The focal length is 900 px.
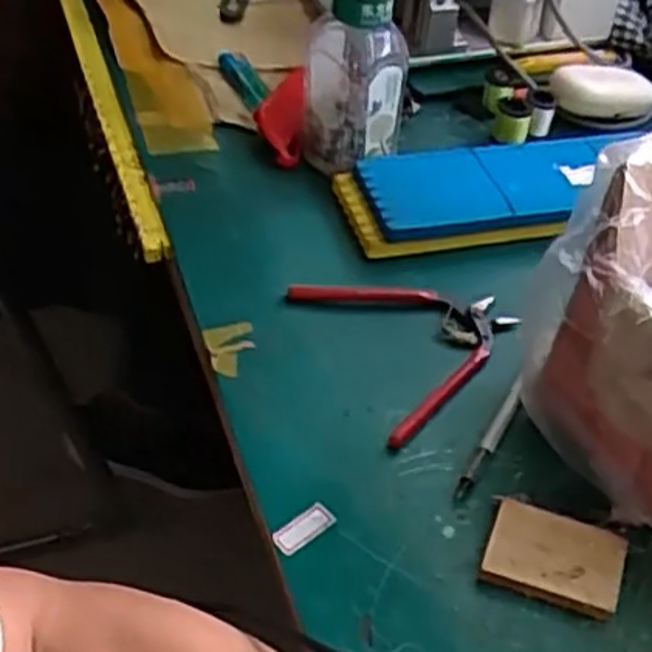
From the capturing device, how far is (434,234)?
61.5 centimetres

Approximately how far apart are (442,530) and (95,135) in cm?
38.3

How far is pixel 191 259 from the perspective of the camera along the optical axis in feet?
1.964

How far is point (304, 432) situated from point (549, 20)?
461mm

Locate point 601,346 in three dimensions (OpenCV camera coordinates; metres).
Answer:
(0.139, 0.010, 0.446)

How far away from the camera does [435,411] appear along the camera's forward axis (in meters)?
0.527

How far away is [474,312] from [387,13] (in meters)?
0.201

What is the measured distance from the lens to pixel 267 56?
2.555ft

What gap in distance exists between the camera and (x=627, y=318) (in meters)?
0.430

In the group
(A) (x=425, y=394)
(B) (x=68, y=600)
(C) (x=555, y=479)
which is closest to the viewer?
(B) (x=68, y=600)

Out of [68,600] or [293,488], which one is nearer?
[68,600]

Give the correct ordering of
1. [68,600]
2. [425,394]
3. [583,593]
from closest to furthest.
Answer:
[68,600] → [583,593] → [425,394]

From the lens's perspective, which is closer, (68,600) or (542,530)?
(68,600)

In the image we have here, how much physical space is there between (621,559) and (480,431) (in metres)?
0.110

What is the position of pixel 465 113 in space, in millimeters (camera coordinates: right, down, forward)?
(117, -174, 766)

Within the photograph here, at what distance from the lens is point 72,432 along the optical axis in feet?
3.648

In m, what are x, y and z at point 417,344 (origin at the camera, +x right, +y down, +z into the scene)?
(0.058, 0.012, 0.571)

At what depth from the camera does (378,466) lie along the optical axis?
1.660 ft

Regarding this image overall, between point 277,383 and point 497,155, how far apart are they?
10.51 inches

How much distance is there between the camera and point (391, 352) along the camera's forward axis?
0.566 metres

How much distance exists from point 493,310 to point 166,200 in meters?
0.231

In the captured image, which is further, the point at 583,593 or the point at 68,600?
the point at 583,593

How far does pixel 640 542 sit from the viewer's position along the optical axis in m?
0.473
